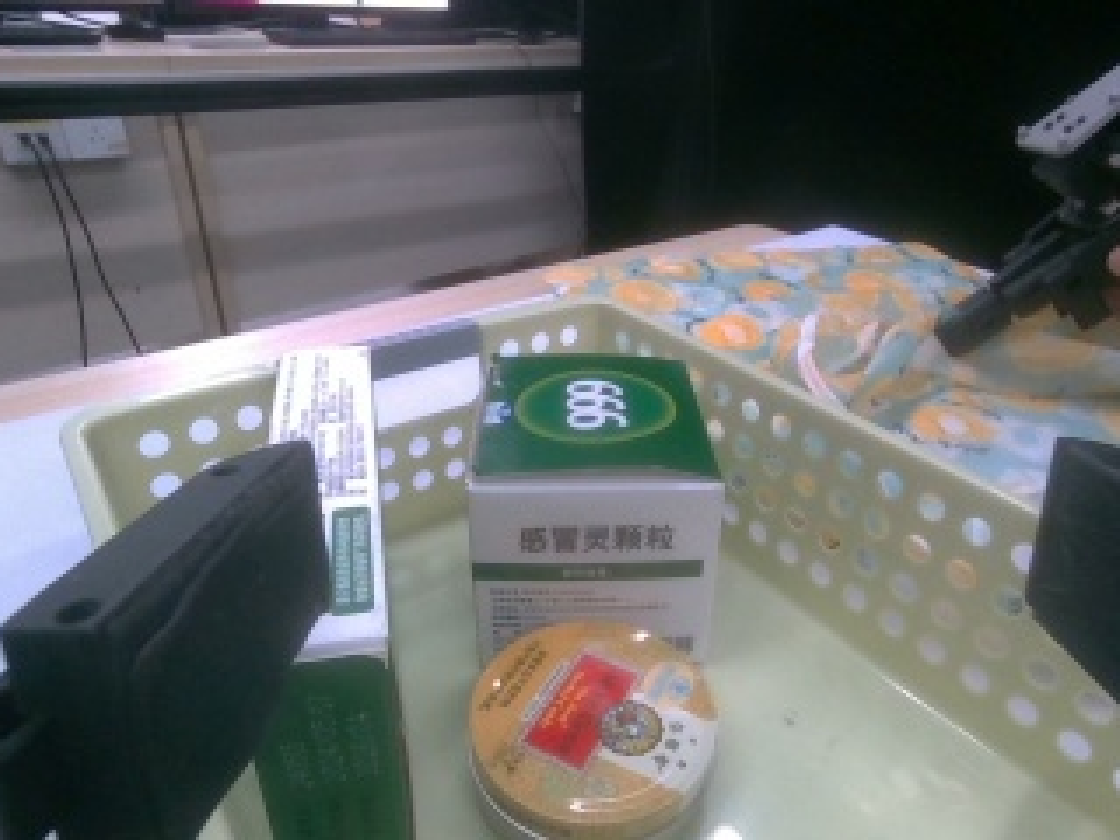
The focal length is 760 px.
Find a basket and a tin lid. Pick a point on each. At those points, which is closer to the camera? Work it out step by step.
Basket: pixel (918, 726), depth ≈ 24.4 cm
Tin lid: pixel (593, 708), depth ≈ 21.6 cm
Compare the depths: 21.6 < 24.4
Closer to the camera: tin lid
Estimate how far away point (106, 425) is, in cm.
23.1
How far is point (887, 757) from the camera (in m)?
0.23
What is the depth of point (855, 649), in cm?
26.9
